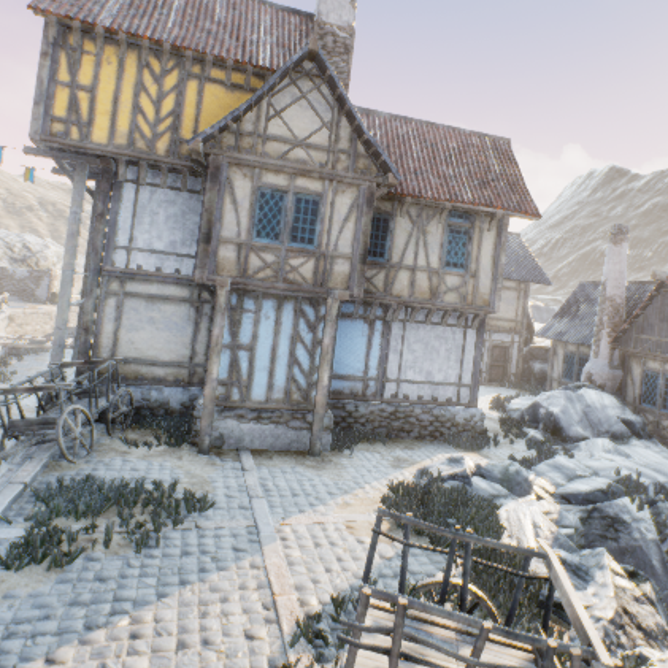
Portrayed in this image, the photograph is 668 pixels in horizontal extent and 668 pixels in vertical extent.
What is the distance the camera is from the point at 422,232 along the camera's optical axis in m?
14.3

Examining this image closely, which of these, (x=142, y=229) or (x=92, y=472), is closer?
(x=92, y=472)

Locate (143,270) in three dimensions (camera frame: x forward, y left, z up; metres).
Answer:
(14.17, 5.06, 1.80)

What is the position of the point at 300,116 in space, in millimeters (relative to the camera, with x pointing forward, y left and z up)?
(12323, 801, 5470)

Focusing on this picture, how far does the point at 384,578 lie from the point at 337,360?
7650 mm

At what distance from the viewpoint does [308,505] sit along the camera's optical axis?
1014cm

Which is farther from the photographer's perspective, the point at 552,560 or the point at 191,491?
the point at 191,491

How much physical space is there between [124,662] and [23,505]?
449cm

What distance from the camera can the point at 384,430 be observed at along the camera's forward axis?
1515 centimetres

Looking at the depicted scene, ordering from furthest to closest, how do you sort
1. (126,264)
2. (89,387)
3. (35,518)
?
(126,264) → (89,387) → (35,518)

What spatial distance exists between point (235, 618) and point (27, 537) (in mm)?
3320

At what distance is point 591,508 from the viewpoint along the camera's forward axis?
35.3 ft

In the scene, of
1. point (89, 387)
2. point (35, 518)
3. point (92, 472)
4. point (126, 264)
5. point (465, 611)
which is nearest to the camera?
point (465, 611)

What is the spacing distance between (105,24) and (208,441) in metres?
10.4

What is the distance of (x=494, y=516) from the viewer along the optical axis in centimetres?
931

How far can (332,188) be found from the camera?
12.6 meters

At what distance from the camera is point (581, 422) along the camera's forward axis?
16.3 metres

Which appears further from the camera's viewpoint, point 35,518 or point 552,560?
point 35,518

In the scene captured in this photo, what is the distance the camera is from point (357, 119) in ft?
39.3

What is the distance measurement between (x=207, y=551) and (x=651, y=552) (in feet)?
27.2

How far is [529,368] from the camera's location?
28.3 m

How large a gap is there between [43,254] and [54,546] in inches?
2258

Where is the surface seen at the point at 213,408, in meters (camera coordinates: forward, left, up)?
(12.39, 2.73, -1.65)
